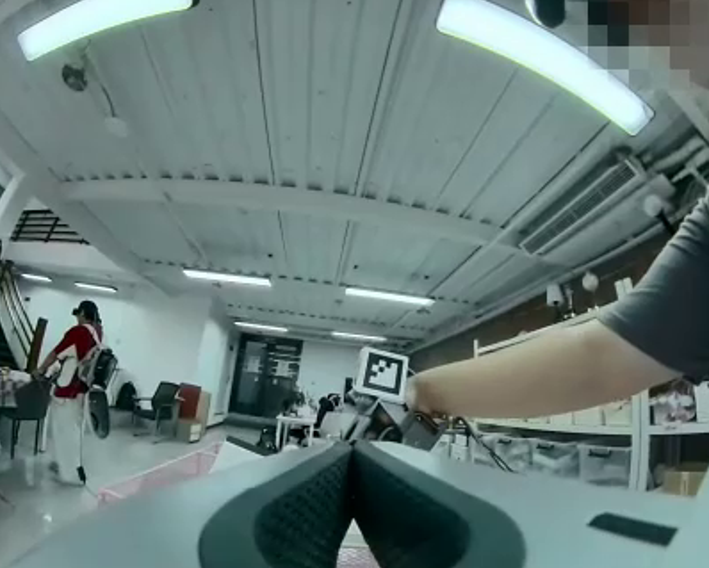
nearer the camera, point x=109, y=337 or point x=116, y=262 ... Point x=116, y=262.
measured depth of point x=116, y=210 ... 2.60 m.
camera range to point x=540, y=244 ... 2.21 m.
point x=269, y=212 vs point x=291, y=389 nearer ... Point x=269, y=212.
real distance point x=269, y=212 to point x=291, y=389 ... 3.47 m.
